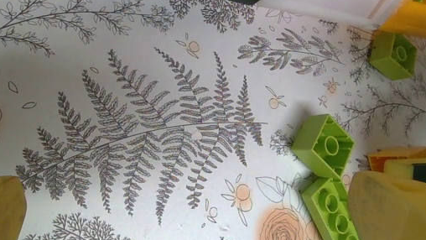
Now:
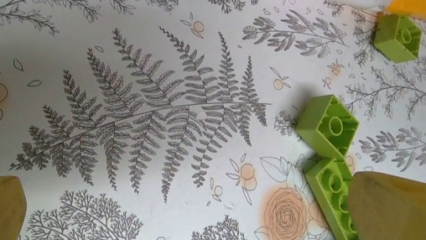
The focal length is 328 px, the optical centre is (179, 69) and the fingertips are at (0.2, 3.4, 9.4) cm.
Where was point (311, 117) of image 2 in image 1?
[306, 136]
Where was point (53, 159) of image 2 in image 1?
[46, 182]
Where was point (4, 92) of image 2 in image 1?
out of view
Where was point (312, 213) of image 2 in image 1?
[309, 234]
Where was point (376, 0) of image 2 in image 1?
[370, 19]
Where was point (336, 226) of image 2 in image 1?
out of view
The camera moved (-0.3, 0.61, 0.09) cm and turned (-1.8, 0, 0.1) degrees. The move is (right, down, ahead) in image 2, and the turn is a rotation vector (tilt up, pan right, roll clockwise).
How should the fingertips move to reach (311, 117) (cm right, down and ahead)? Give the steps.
Match in image 1: (306, 136)
Lens distortion: small
Without the rotation = (306, 136) rotated by (1.8, 0, -0.1) degrees = (305, 125)
Disparity in y = 125 - 117 = 8 px, too small to triangulate
Depth by eye ≈ 23.1 cm
Right of the camera = (x - centre x) · depth / focal length = (311 - 179) · 23.1 / 328 = 9.3 cm
Down from the camera = (y - centre y) · depth / focal length = (117 - 69) · 23.1 / 328 = 3.4 cm
From the fingertips = (right, down, depth) - fingertips = (9.3, 3.4, 23.1) - (0.2, 3.4, 9.4) = (9.1, 0.0, 13.7) cm
Between the fingers? no
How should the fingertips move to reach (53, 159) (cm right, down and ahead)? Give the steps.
Match in image 1: (46, 182)
Lens distortion: small
Without the rotation = (46, 182) rotated by (1.8, 0, -0.1) degrees = (48, 171)
Disparity in y = 171 - 159 = 12 px
Pixels from centre = 171 - 69 = 102 px
Depth = (focal length · move down - pixels from centre · move ahead) / disparity = (328 · 0.61 - 102 · 0.09) / 12 = (200.08 - 9.18) / 12 = 190.9 / 12 = 15.9 cm
Right of the camera = (x - centre x) · depth / focal length = (53 - 179) · 15.9 / 328 = -6.1 cm
Down from the camera = (y - centre y) · depth / focal length = (159 - 69) · 15.9 / 328 = 4.4 cm
From the fingertips = (right, down, depth) - fingertips = (-6.1, 4.4, 15.9) - (0.2, 3.4, 9.4) = (-6.3, 1.0, 6.5) cm
Between the fingers? no
